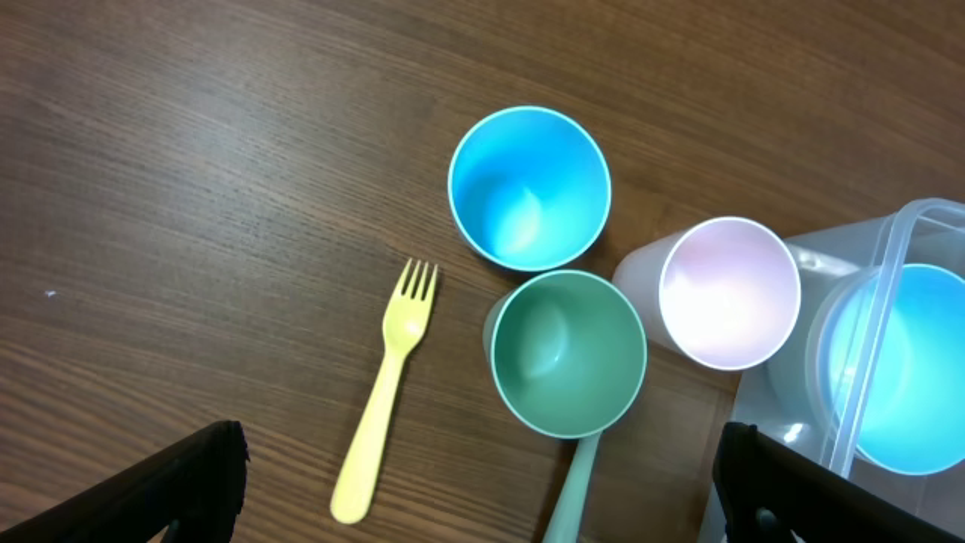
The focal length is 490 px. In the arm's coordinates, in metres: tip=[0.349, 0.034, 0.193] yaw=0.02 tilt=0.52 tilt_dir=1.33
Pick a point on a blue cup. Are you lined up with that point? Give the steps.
Blue cup: pixel (528, 168)
Spot straight below the gripper: (433, 341)
Offset right in the picture ≈ 0.053 m
Offset up in the picture ≈ 0.104 m
Picture right, in the arm's axes = (cos(yaw), sin(yaw)) = (cos(0.02), sin(0.02)) = (1.000, 0.020)
Picture up, in the arm's axes = (-sin(yaw), cos(yaw)) = (-0.020, 1.000)
Move = offset right * picture right + offset up * picture up = 0.053 * (1.000, 0.020) + 0.104 * (-0.020, 1.000) = (0.051, 0.105) m
Goal = tip + move = (0.349, 0.034) + (0.051, 0.105) = (0.400, 0.139) m
Distance to move = sqrt(0.051^2 + 0.105^2) = 0.117 m
Lined up (within 0.02 m)? 0.117 >= 0.02, so no
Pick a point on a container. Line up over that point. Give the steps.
Container: pixel (852, 255)
Spot straight below the gripper: (433, 341)
Offset right in the picture ≈ 0.224 m
Offset up in the picture ≈ 0.052 m
Picture right, in the arm's axes = (cos(yaw), sin(yaw)) = (cos(0.02), sin(0.02)) = (1.000, 0.020)
Picture up, in the arm's axes = (-sin(yaw), cos(yaw)) = (-0.020, 1.000)
Move = offset right * picture right + offset up * picture up = 0.224 * (1.000, 0.020) + 0.052 * (-0.020, 1.000) = (0.223, 0.056) m
Goal = tip + move = (0.349, 0.034) + (0.223, 0.056) = (0.572, 0.090) m
Distance to move = sqrt(0.223^2 + 0.056^2) = 0.230 m
Lined up already (within 0.02 m)? 0.230 >= 0.02, so no
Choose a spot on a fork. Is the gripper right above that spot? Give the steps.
Fork: pixel (410, 303)
Spot straight below the gripper: (433, 341)
Offset right in the picture ≈ -0.014 m
Offset up in the picture ≈ 0.023 m
Picture right, in the arm's axes = (cos(yaw), sin(yaw)) = (cos(0.02), sin(0.02)) = (1.000, 0.020)
Picture up, in the arm's axes = (-sin(yaw), cos(yaw)) = (-0.020, 1.000)
Move = offset right * picture right + offset up * picture up = -0.014 * (1.000, 0.020) + 0.023 * (-0.020, 1.000) = (-0.014, 0.023) m
Goal = tip + move = (0.349, 0.034) + (-0.014, 0.023) = (0.335, 0.057) m
Distance to move = sqrt((-0.014)^2 + 0.023^2) = 0.027 m
Lined up (within 0.02 m)? 0.027 >= 0.02, so no
